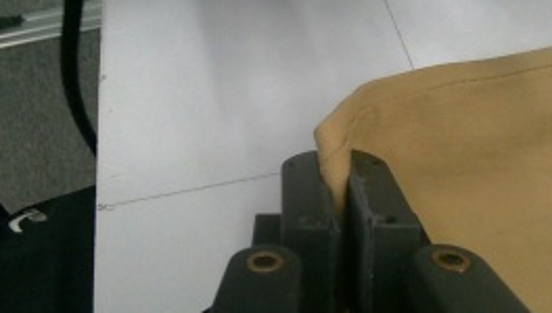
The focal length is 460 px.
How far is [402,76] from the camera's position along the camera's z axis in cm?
13.8

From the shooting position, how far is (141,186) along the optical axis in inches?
5.60

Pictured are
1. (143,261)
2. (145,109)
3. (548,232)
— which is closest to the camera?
(548,232)

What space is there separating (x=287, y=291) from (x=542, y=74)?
12.1cm

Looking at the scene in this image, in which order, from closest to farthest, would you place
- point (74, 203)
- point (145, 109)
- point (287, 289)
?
1. point (287, 289)
2. point (145, 109)
3. point (74, 203)

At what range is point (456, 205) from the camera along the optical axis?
115 mm

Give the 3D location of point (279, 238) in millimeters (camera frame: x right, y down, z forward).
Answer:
(1, 16, 87)

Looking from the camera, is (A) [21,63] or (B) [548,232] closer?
(B) [548,232]

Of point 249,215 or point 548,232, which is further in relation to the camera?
point 249,215

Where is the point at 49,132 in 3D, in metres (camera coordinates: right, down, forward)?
(-0.465, -0.049, 0.944)

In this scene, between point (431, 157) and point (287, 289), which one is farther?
point (431, 157)

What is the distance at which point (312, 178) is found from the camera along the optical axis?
0.10 meters

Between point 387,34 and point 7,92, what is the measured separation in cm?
104.5

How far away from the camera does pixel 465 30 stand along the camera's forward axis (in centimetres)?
16.1

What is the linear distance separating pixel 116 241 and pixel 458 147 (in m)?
0.10

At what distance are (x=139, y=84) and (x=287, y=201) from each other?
9.5cm

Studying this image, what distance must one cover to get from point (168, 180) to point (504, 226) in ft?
0.32

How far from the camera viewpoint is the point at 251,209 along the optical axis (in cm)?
13.6

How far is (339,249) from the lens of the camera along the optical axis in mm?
82

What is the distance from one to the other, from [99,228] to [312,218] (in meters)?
0.08

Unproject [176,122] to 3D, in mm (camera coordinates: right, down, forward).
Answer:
(-33, -11, 153)

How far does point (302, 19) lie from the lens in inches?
6.67

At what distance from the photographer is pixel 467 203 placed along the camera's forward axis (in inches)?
4.55
